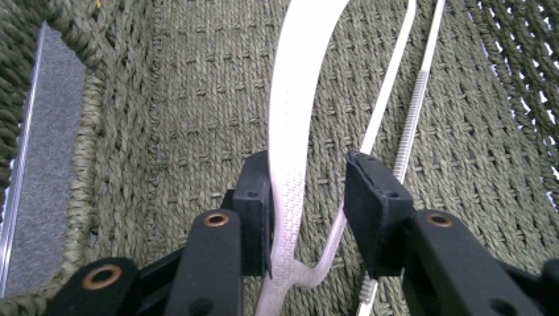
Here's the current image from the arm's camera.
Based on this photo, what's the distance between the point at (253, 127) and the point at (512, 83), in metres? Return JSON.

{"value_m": 0.188}

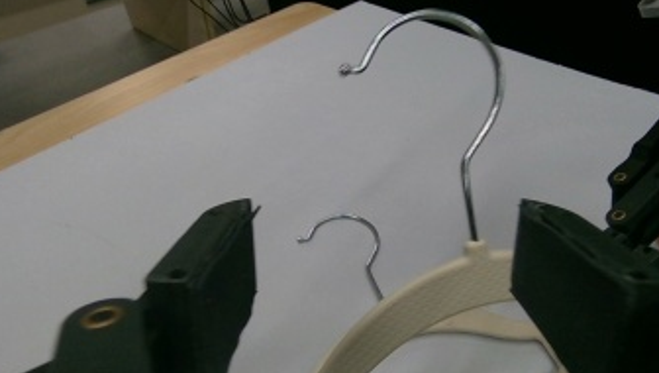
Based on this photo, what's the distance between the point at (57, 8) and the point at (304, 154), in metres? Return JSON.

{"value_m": 1.267}

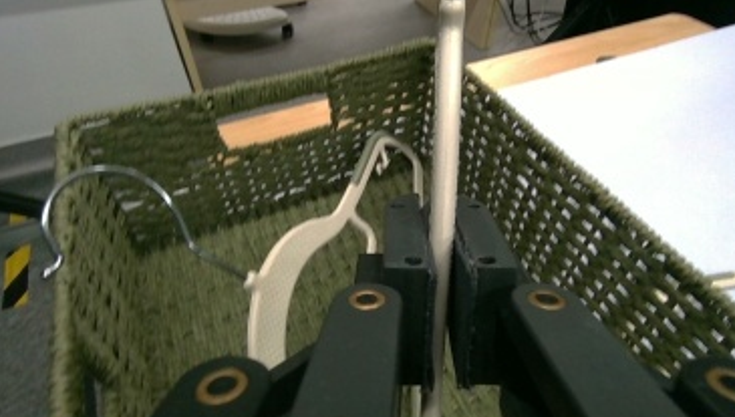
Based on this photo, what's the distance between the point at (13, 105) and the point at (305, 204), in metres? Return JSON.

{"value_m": 1.236}

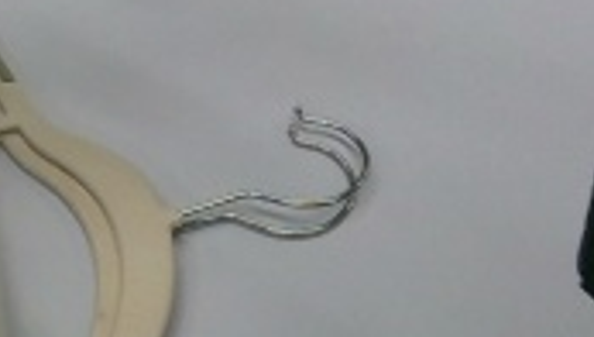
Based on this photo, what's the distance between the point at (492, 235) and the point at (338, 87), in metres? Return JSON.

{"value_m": 0.091}

